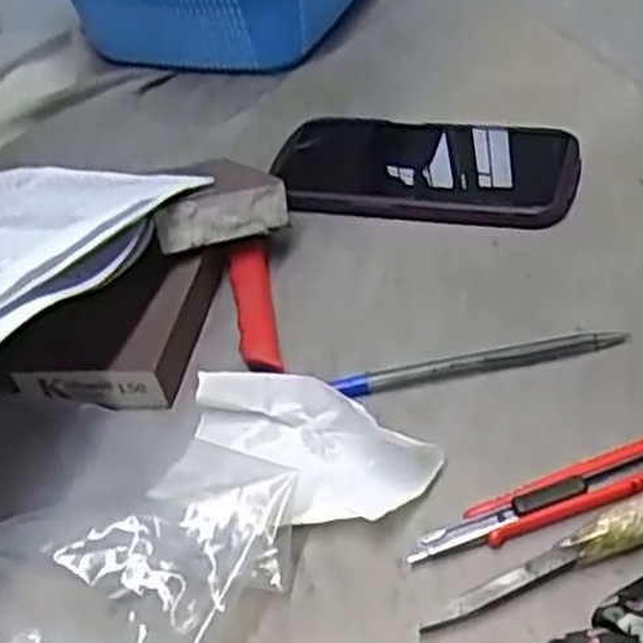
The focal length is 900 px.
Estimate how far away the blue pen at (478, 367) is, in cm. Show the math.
Edge pixels: (335, 390), (627, 334)
True span across the view ≈ 13.4 cm
Span in the image = √((627 - 335)² + (390 - 334)²) = 297 px
Depth = focal length × true span / span in the image = 900 × 13.4 / 297 = 40.6 cm
